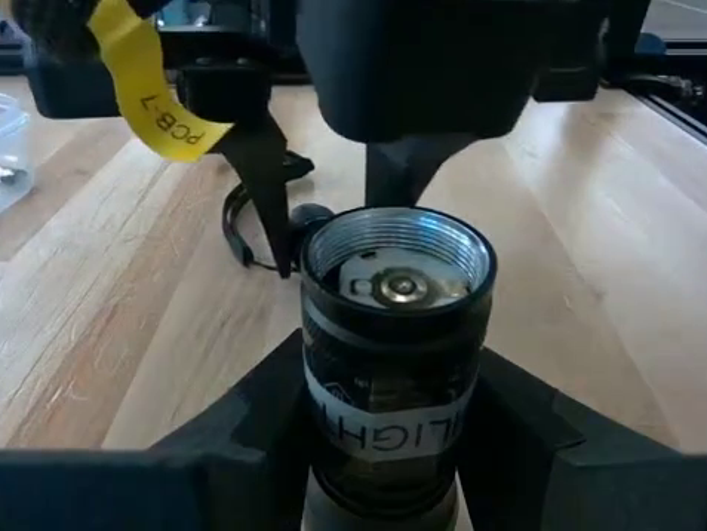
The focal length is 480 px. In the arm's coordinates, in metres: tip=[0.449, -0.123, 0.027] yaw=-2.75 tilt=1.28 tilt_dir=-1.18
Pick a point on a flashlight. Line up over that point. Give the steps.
Flashlight: pixel (400, 264)
Going straight down, the gripper lands at: (365, 480)
Gap right in the picture ≈ 0.002 m
Gap up in the picture ≈ -0.015 m (as if seen from straight overhead; perspective puts the point's pixel above the landing spot)
Picture right, in the arm's axes = (cos(yaw), sin(yaw)) = (cos(-2.75), sin(-2.75)) = (-0.924, -0.382)
Picture up, in the arm's axes = (-sin(yaw), cos(yaw)) = (0.382, -0.924)
Move = gap right × picture right + gap up × picture up = 0.002 × (-0.924, -0.382) + (-0.015) × (0.382, -0.924) = (-0.008, 0.013) m
Target = tip + move = (0.449, -0.123) + (-0.008, 0.013) = (0.441, -0.110) m
Distance to move = √((-0.008)² + 0.013²) = 0.015 m
Lined up before moving (within 0.02 m)? 0.015 < 0.02, so yes
